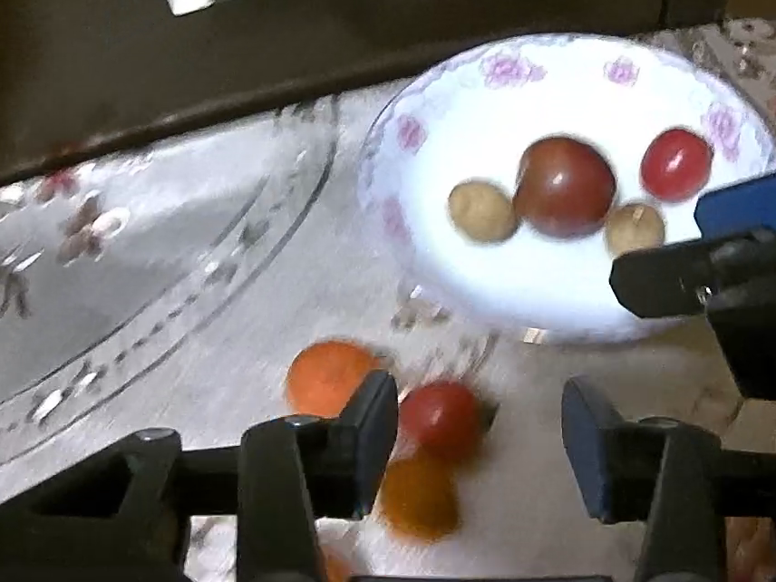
(1) Estimate the dark tomato located at (566,181)'s real width, not how big it looks in the image. (Unit: millimeters)
Solution: 39
(2) From this vantage point, how far off is the dark tomato located at (566,181), in millimeters?
Solution: 264
(3) What's the camera's distance to the red tomato located at (677,161), in millimeters?
Solution: 281
